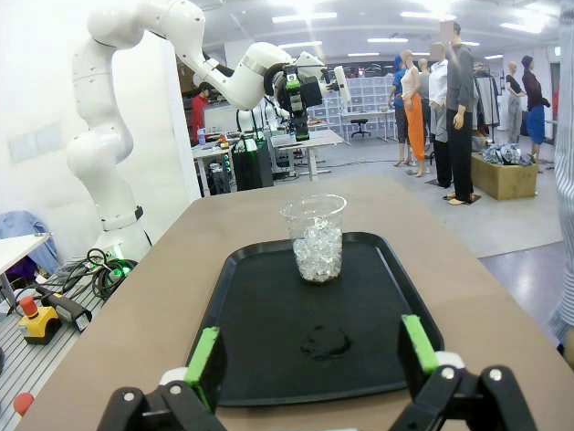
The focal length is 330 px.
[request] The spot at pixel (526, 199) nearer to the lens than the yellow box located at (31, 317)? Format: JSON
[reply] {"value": false}
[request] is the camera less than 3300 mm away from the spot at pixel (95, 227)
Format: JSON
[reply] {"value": true}
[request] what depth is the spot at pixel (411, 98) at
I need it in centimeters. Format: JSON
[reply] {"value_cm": 370.0}
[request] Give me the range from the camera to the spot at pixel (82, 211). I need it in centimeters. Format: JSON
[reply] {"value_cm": 199.3}
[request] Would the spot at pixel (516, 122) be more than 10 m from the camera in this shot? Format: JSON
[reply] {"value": false}
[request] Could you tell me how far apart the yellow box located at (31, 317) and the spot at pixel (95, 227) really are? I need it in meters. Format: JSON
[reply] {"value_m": 1.693}
